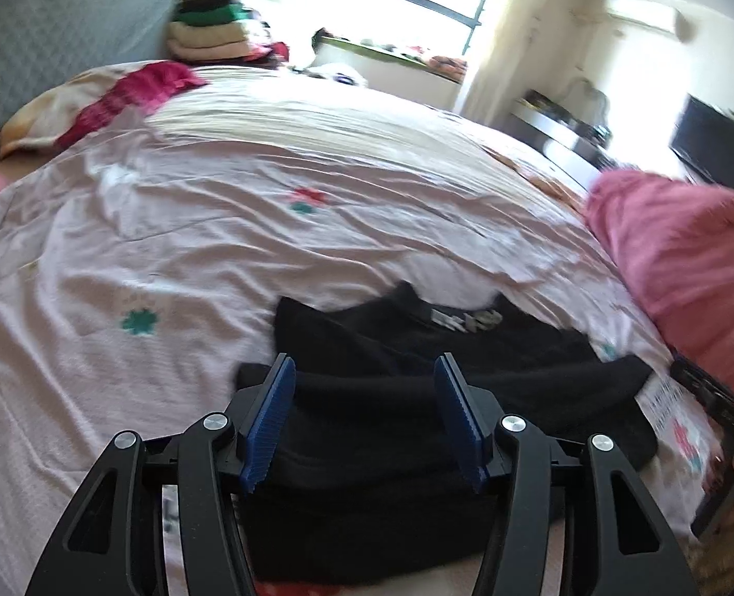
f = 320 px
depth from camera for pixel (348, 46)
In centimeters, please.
199.6 cm
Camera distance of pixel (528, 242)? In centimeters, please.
53.7 cm
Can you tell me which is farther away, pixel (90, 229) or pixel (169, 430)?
pixel (90, 229)
